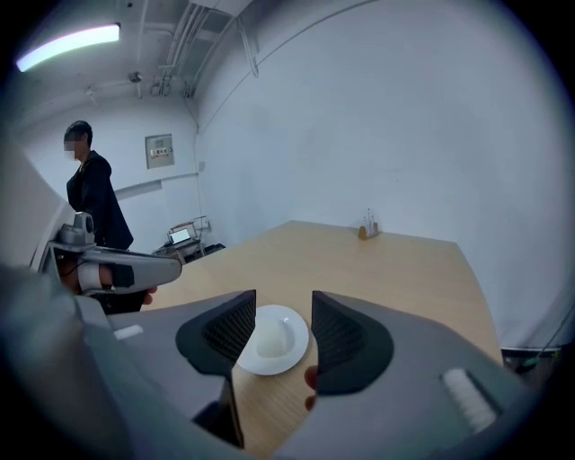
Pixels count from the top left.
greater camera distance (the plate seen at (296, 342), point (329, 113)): point (329, 113)
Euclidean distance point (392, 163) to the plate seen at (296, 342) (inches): 28.9
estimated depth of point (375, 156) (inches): 20.6
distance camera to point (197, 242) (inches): 66.4
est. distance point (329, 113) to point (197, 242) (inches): 78.8
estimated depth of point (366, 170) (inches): 22.7
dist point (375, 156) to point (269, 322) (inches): 29.5
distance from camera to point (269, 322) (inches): 10.1
